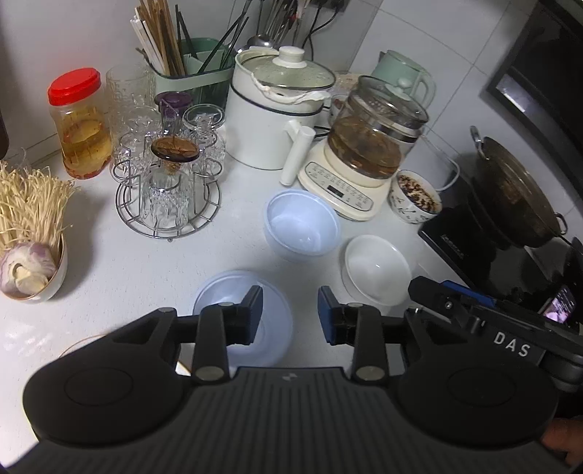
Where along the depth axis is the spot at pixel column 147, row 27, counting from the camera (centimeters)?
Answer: 26.1 centimeters.
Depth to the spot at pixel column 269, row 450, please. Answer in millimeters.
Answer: 37 millimeters.
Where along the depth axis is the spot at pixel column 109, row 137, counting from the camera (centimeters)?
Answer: 36.9 centimeters.
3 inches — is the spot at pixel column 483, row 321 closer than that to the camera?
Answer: No.
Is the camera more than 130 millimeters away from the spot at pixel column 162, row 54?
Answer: Yes.
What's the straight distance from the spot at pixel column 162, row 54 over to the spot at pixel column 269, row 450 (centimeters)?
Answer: 45.3 centimeters.
